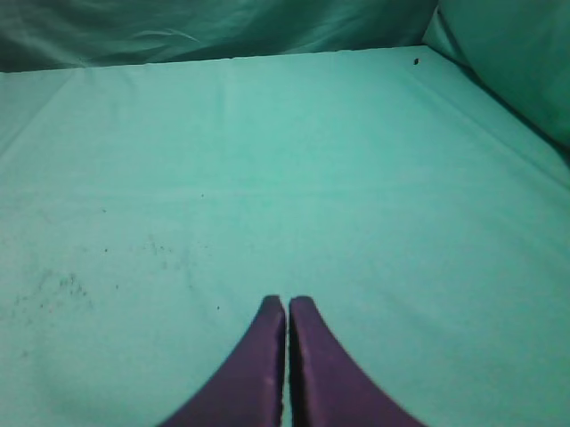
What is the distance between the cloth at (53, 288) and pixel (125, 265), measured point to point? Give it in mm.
50 millimeters
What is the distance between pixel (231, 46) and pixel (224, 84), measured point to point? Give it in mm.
98 millimeters
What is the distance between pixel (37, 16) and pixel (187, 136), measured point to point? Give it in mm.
380 millimeters
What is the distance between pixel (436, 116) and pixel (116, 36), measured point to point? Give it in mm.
504 millimeters
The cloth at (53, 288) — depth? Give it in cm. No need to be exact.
32 centimeters
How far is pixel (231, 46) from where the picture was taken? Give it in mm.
660 millimeters
